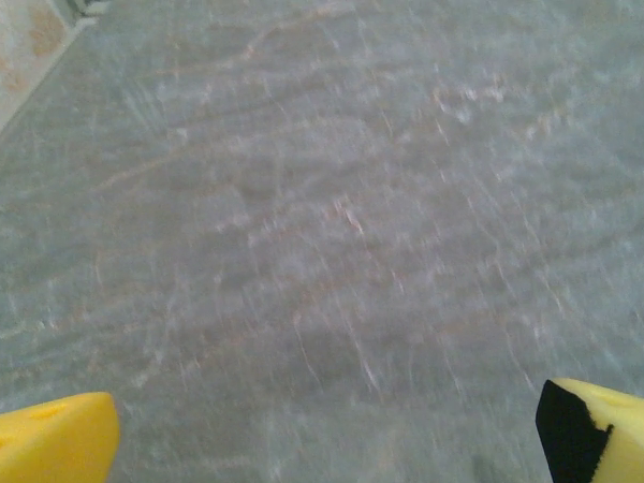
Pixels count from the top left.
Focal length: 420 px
How much farther from the camera is the surface at (588,28) than the surface at (514,436) in mm? Answer in JSON.
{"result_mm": 117}
If you measured straight from the surface at (380,110) to the surface at (277,284) with a ruler, what would you get in mm? Answer in JSON.
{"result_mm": 116}
Guess how far the surface at (380,110) is from the lens. (in mm) Answer in JSON.
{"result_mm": 230}
is the surface at (277,284) nearer to camera compared to the surface at (403,453)
Answer in JSON.
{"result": false}
Find the distance between the surface at (501,43) and the camera. (in mm) Answer in JSON.
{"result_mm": 251}
From the viewpoint of this shot, is the surface at (537,193) under 400 millimetres away? Answer in JSON.
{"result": true}
distance the surface at (514,436) and the surface at (588,28)
(in mm) Answer in JSON.
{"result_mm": 239}
